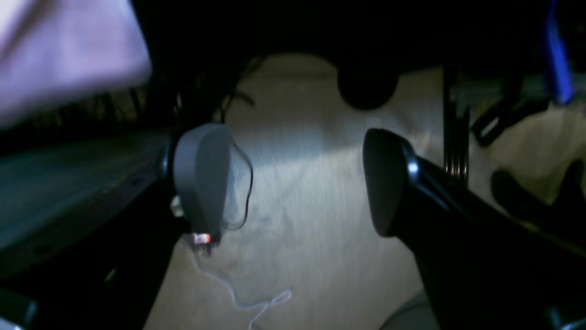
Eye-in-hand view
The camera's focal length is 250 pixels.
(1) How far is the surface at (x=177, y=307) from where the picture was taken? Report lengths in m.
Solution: About 0.847 m from the camera.
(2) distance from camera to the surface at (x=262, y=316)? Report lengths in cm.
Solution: About 92.0 cm from the camera.
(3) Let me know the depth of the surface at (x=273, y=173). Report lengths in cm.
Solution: That's 82.6 cm.
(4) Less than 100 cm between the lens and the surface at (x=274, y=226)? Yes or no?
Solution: Yes
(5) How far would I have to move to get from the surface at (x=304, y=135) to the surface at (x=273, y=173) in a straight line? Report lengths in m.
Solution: The distance is about 0.161 m.
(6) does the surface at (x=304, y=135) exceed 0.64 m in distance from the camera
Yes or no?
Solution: Yes
